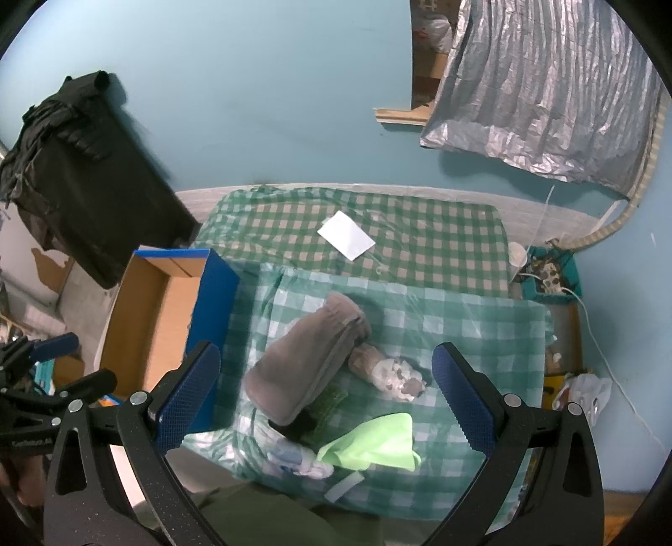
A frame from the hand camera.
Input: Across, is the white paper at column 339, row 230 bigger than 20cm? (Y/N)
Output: N
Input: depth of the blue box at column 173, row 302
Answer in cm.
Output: 49.9
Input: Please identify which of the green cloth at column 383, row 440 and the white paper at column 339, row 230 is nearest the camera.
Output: green cloth
